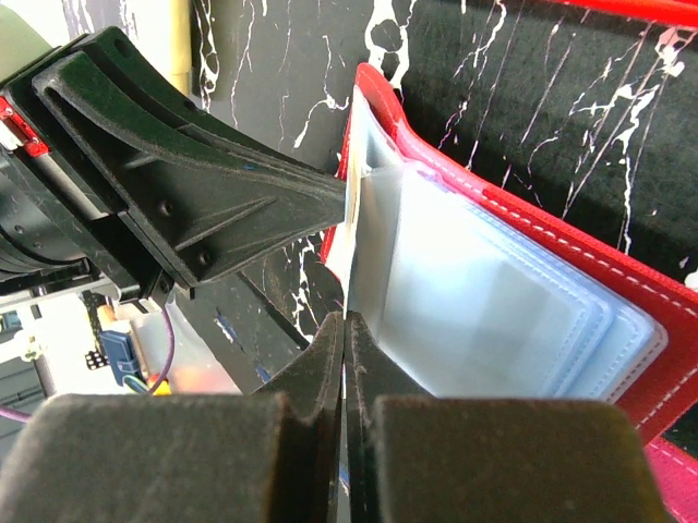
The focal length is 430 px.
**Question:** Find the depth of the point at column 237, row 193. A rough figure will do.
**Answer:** Somewhere near 17 cm.

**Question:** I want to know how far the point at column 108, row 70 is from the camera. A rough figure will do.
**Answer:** About 15 cm from the camera.

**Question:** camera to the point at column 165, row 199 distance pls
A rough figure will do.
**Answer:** I'd estimate 17 cm.

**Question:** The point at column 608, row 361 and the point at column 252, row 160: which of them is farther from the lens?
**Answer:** The point at column 252, row 160.

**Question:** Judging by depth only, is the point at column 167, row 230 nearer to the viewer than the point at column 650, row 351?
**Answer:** no

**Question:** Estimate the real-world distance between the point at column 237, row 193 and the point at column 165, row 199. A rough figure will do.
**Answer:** It's about 3 cm.

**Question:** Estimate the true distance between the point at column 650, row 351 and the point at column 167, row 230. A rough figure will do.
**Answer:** Somewhere around 17 cm.

